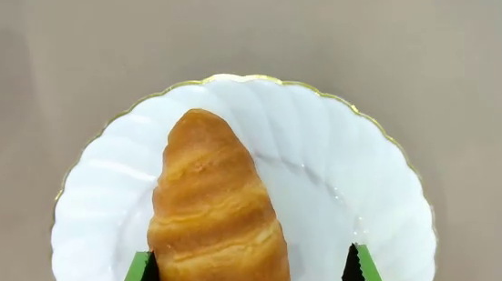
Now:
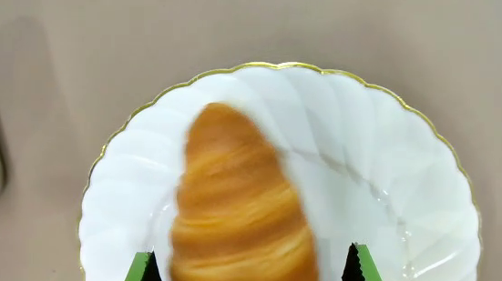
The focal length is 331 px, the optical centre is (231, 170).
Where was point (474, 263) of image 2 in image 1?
[431, 254]
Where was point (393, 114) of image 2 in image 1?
[346, 119]
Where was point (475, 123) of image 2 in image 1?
[421, 127]
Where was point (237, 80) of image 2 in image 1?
[207, 91]
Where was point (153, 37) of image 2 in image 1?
[129, 53]
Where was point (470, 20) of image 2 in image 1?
[414, 37]
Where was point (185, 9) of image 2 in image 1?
[160, 28]
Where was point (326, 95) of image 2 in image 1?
[286, 104]
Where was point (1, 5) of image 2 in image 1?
out of view
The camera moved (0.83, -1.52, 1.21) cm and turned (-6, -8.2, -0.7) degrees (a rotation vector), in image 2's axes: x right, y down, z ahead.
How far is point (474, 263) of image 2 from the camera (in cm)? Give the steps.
Match in image 1: (431, 254)
Lens distortion: too large to triangulate
Depth ~ 13.3 cm
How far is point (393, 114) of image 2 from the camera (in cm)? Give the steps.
Match in image 1: (346, 119)
Lens distortion: too large to triangulate
Depth ~ 12.8 cm
